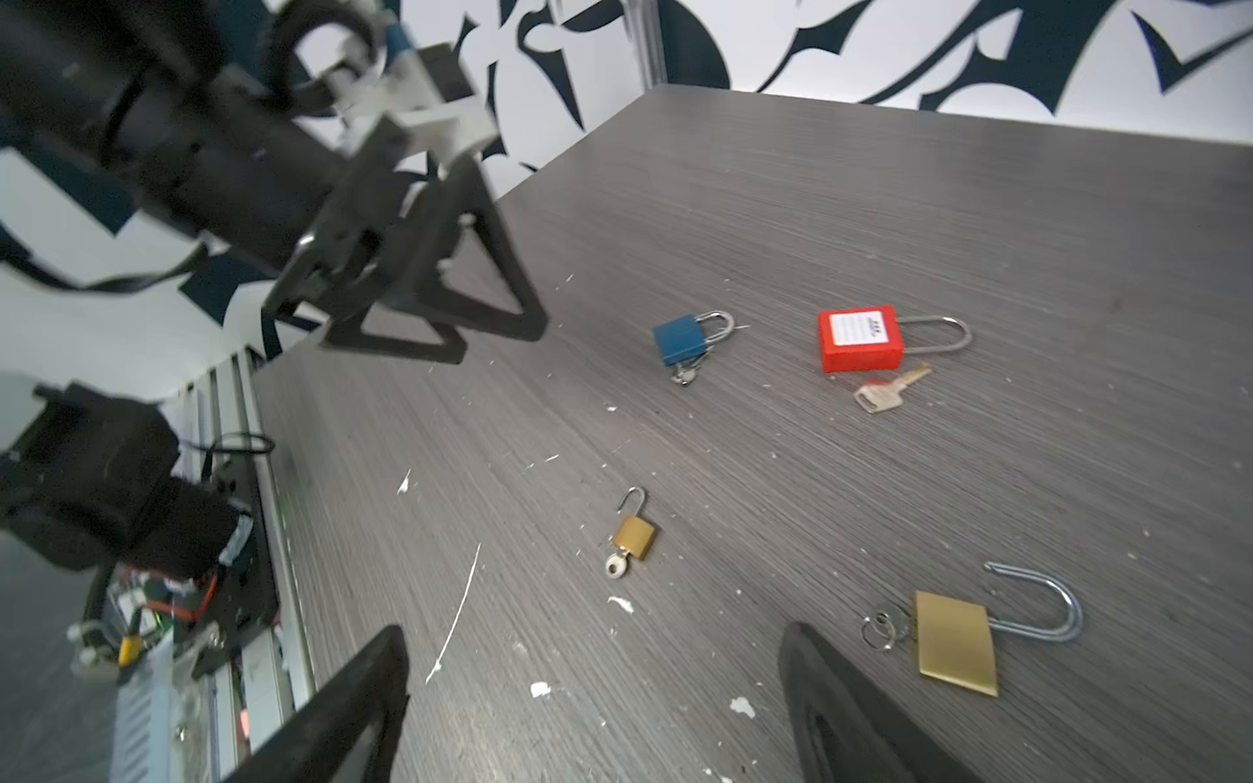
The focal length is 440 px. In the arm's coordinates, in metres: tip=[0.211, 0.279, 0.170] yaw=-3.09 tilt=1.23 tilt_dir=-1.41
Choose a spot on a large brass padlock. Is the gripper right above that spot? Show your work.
Large brass padlock: pixel (957, 640)
Where the gripper would land: (696, 743)
Gap right in the image ≈ 0.122 m
Gap up in the image ≈ 0.029 m
Image right, in the arm's axes = (cos(yaw), sin(yaw)) = (cos(-3.09), sin(-3.09)) = (-0.999, -0.052)
Image up, in the arm's axes = (-sin(yaw), cos(yaw)) = (0.052, -0.999)
Move = gap right * image right + gap up * image up = 0.122 * (-0.999, -0.052) + 0.029 * (0.052, -0.999) = (-0.120, -0.035) m
New position = tip + move = (0.211, 0.279) + (-0.120, -0.035) = (0.091, 0.244) m
Distance to move = sqrt((-0.120)^2 + (-0.035)^2) = 0.125 m
Lined up (within 0.02 m)? 0.125 >= 0.02, so no
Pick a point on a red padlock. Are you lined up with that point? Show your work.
Red padlock: pixel (862, 356)
Where the gripper would land: (696, 743)
Gap right in the image ≈ 0.142 m
Gap up in the image ≈ 0.184 m
Image right, in the arm's axes = (cos(yaw), sin(yaw)) = (cos(-3.09), sin(-3.09)) = (-0.999, -0.052)
Image up, in the arm's axes = (-sin(yaw), cos(yaw)) = (0.052, -0.999)
Move = gap right * image right + gap up * image up = 0.142 * (-0.999, -0.052) + 0.184 * (0.052, -0.999) = (-0.132, -0.191) m
New position = tip + move = (0.211, 0.279) + (-0.132, -0.191) = (0.079, 0.088) m
Distance to move = sqrt((-0.132)^2 + (-0.191)^2) = 0.232 m
Lined up (within 0.02 m)? 0.232 >= 0.02, so no
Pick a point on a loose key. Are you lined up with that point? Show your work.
Loose key: pixel (885, 393)
Where the gripper would land: (696, 743)
Gap right in the image ≈ 0.149 m
Gap up in the image ≈ 0.163 m
Image right, in the arm's axes = (cos(yaw), sin(yaw)) = (cos(-3.09), sin(-3.09)) = (-0.999, -0.052)
Image up, in the arm's axes = (-sin(yaw), cos(yaw)) = (0.052, -0.999)
Move = gap right * image right + gap up * image up = 0.149 * (-0.999, -0.052) + 0.163 * (0.052, -0.999) = (-0.140, -0.171) m
New position = tip + move = (0.211, 0.279) + (-0.140, -0.171) = (0.071, 0.108) m
Distance to move = sqrt((-0.140)^2 + (-0.171)^2) = 0.221 m
Lined up (within 0.02 m)? 0.221 >= 0.02, so no
